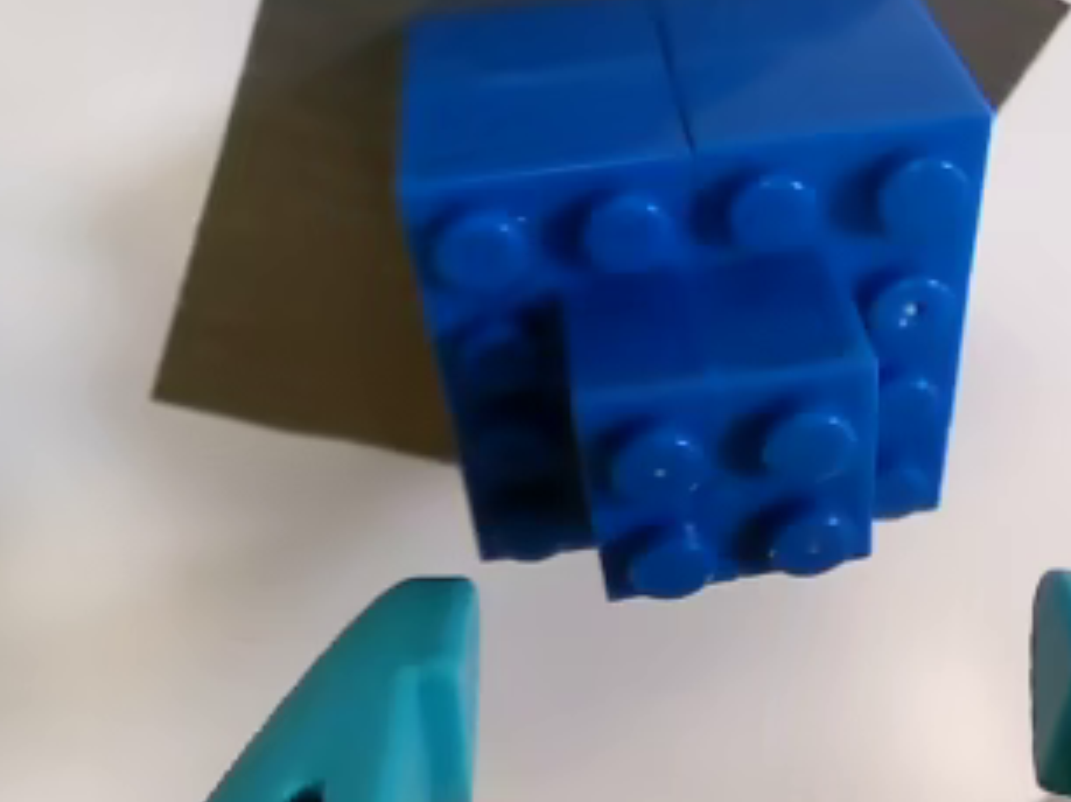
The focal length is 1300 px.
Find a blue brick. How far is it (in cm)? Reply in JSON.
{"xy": [726, 372], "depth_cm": 6.0}
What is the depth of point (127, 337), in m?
0.093
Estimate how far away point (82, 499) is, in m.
0.104
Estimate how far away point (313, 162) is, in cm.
8.3
